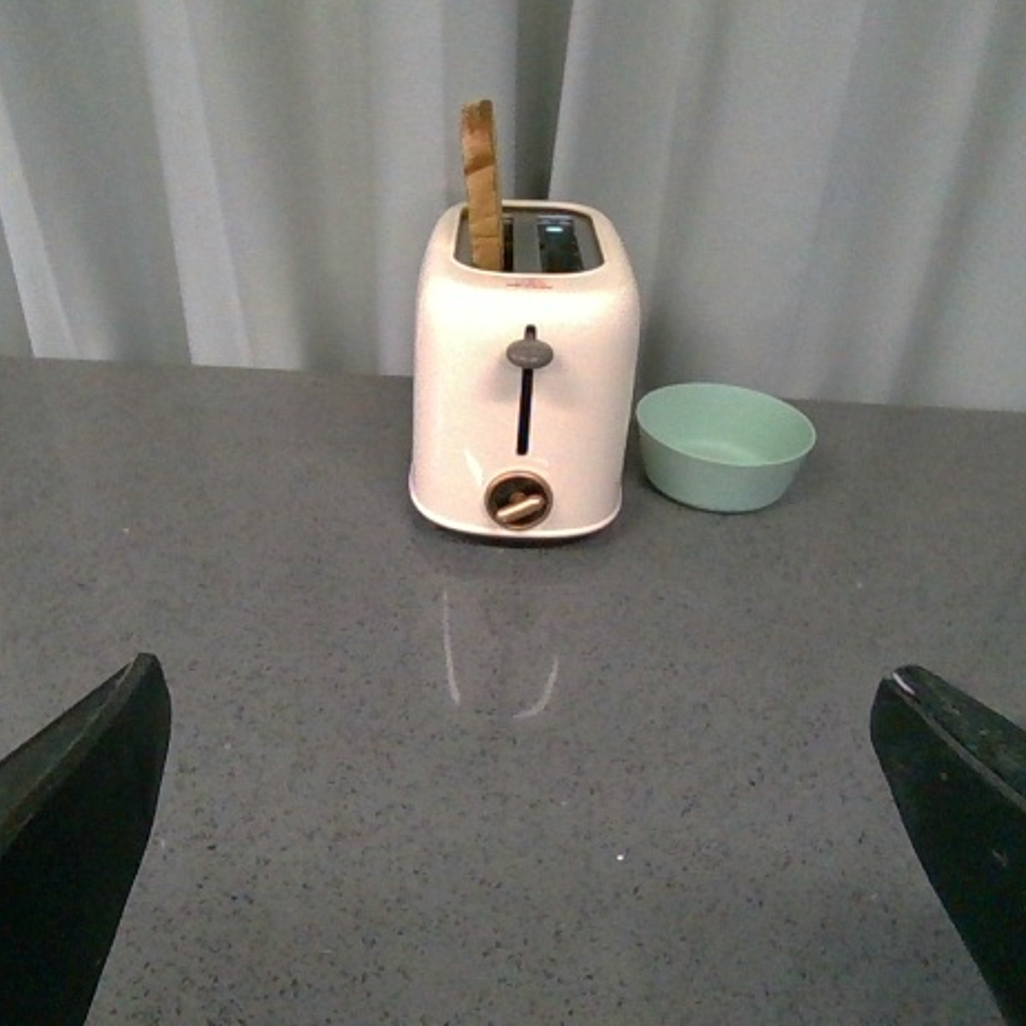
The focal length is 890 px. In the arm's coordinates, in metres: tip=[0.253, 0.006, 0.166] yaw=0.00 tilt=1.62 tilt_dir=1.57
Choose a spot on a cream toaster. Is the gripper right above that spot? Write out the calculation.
Cream toaster: pixel (527, 347)
Spot straight below the gripper: below the image
Gap right in the image ~ 0.044 m
Gap up in the image ~ 0.366 m
Image right, in the arm's axes = (cos(yaw), sin(yaw)) = (cos(0.00), sin(0.00)) = (1.000, 0.000)
Image up, in the arm's axes = (-sin(yaw), cos(yaw)) = (0.000, 1.000)
Move = gap right * image right + gap up * image up = 0.044 * (1.000, 0.000) + 0.366 * (0.000, 1.000) = (0.044, 0.366) m
New position = tip + move = (0.253, 0.006) + (0.044, 0.366) = (0.297, 0.372) m
Distance to move = sqrt(0.044**2 + 0.366**2) = 0.369 m
Lined up (within 0.02 m)? 0.369 >= 0.02, so no
